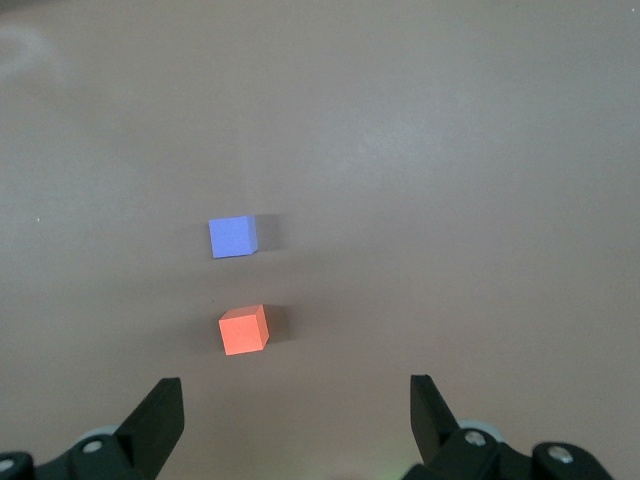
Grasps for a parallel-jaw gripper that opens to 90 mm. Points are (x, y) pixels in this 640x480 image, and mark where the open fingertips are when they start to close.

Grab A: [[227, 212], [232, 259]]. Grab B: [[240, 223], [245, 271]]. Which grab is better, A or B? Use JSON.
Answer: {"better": "A", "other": "finger_hits_object"}

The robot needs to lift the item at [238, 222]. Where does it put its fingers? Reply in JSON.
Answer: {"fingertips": [[229, 210], [241, 258]]}

